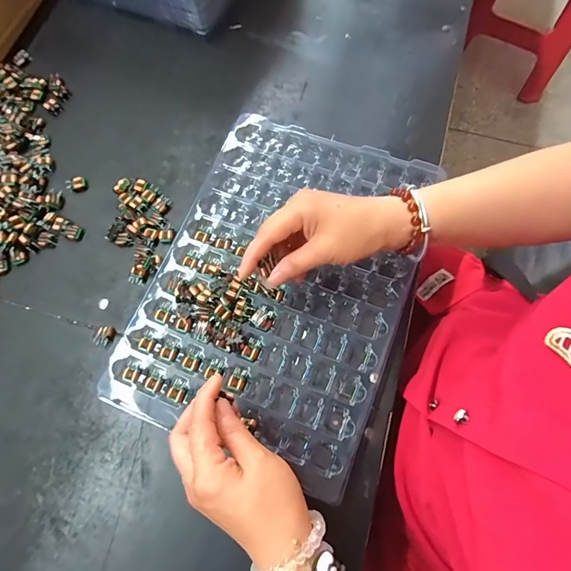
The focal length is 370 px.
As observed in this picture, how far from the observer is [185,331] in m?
0.355

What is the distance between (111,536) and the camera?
31.7 cm

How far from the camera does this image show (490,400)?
238 mm

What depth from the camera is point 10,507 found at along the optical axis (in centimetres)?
33.2

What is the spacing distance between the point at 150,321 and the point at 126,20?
1.379ft

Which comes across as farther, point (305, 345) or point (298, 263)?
point (305, 345)

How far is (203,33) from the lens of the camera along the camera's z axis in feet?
1.528

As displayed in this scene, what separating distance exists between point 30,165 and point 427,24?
1.704 ft

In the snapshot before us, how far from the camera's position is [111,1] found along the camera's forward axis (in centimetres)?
48.6

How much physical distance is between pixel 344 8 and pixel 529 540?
1.909 feet

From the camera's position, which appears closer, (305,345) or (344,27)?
(305,345)

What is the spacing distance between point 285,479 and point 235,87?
0.436 m

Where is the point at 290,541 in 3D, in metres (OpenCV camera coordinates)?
(0.003, 0.157, 0.224)

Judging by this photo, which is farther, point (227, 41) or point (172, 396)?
point (227, 41)

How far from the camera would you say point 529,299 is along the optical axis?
0.353 m

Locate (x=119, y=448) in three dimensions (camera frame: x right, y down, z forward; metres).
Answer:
(-0.153, 0.150, 0.336)

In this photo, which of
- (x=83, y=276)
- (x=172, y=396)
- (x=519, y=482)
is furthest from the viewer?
(x=83, y=276)

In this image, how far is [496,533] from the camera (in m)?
0.194

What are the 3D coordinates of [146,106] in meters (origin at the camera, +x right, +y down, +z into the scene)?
(-0.174, -0.224, 0.457)

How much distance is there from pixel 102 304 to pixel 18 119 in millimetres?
268

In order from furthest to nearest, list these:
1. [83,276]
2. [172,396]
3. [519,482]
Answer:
[83,276]
[172,396]
[519,482]

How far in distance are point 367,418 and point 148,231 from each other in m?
0.291

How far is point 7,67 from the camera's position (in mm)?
466
